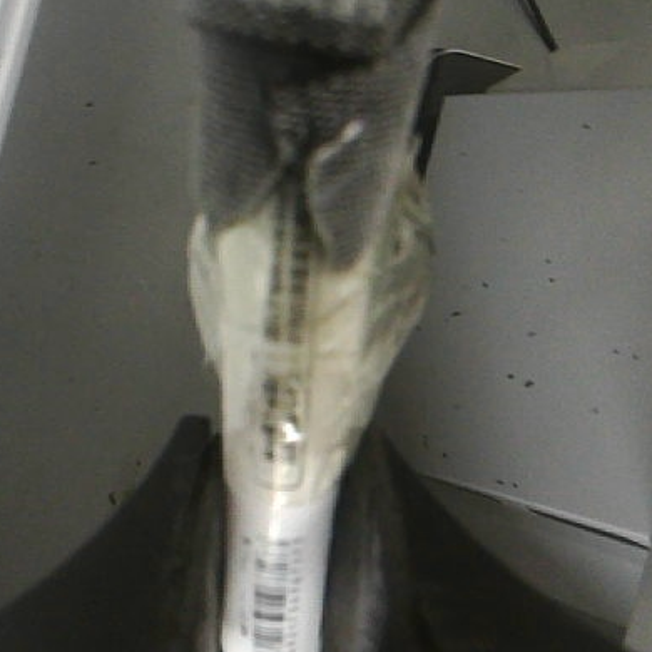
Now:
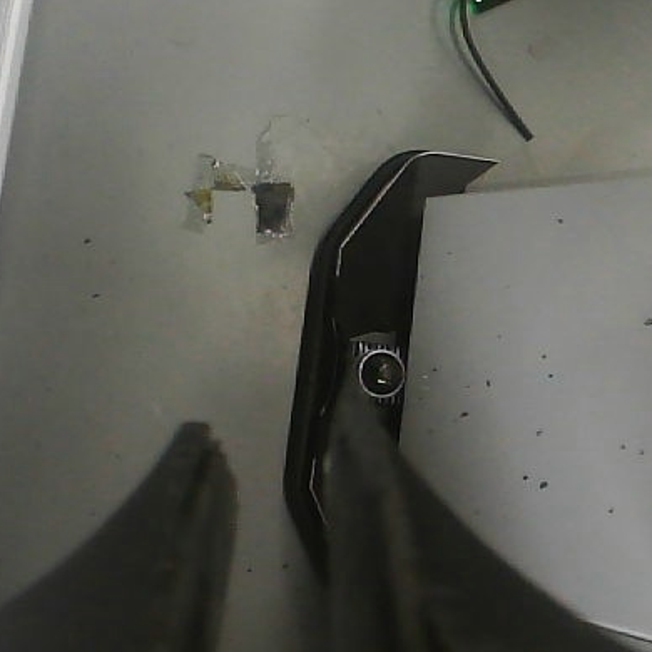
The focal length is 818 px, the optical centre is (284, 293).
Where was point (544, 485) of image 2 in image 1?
[529, 384]
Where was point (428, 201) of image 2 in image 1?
[446, 99]
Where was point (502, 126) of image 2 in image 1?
[528, 32]
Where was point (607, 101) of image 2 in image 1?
[637, 20]
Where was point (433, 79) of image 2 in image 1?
out of view
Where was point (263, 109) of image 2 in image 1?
out of view
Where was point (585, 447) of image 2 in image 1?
[579, 350]
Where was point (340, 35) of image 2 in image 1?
out of view
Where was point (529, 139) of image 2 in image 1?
[553, 49]
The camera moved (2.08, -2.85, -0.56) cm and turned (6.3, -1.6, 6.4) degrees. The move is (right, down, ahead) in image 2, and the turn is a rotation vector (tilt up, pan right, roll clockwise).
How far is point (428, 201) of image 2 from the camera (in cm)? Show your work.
In image 1: (446, 99)
Lens distortion: small
Corrected for the turn = (446, 99) rotated by (-6.3, 1.6, -6.4) degrees = (449, 173)
Shift in y = 173 - 201 = -28 px
Pixels from centre = 173 - 293 = -120 px
Depth = (focal length * move down - pixels from centre * move ahead) / shift = (818 * (-2.85) - (-120) * (-0.56)) / (-28) = (-2331.3 - 67.2) / (-28) = -2398.5 / (-28) = 85.7 cm
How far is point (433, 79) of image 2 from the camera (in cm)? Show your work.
In image 1: out of view, so can't triangulate
Depth by eye ~ 107.2 cm
